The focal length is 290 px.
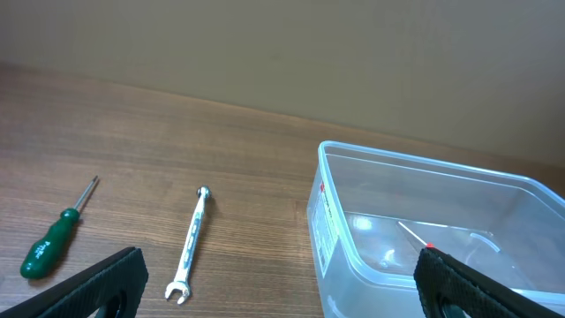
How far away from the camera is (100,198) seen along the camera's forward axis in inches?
12.40

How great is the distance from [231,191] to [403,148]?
405mm

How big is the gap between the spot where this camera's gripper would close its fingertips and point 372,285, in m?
0.124

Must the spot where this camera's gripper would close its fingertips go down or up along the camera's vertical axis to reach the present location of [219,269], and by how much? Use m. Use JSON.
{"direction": "down", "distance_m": 0.072}

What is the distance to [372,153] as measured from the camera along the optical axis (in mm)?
341

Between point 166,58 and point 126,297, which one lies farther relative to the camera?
point 166,58

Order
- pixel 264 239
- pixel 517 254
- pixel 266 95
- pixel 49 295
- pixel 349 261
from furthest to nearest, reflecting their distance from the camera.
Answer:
pixel 266 95, pixel 517 254, pixel 264 239, pixel 349 261, pixel 49 295

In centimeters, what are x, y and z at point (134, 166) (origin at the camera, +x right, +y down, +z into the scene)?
(-19.4, 0.9, 37.1)

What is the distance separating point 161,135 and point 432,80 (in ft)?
1.757

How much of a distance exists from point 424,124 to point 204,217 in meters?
0.540

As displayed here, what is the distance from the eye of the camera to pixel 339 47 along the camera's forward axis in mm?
550

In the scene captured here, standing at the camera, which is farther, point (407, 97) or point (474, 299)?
point (407, 97)

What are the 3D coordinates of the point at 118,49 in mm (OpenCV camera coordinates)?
(-313, -209, 540)

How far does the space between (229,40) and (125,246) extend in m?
0.409

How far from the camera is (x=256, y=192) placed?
383 millimetres

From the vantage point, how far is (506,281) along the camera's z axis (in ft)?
1.134

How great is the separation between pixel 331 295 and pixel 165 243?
6.61 inches

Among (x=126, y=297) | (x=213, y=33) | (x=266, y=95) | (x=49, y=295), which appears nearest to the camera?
(x=49, y=295)

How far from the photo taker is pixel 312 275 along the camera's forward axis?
293 millimetres

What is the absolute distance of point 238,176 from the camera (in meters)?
0.404

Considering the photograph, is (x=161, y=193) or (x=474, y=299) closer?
(x=474, y=299)

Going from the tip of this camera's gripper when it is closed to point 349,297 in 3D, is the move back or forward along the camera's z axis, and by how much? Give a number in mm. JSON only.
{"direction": "forward", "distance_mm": 121}

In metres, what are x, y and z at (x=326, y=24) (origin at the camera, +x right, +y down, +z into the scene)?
(0.079, -0.250, 0.527)

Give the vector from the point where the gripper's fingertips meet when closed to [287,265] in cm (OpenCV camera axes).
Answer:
(0.5, 7.5, 20.0)

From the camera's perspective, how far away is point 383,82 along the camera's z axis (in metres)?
0.592

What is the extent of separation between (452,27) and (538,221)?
37.1 cm

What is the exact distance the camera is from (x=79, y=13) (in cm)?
50.7
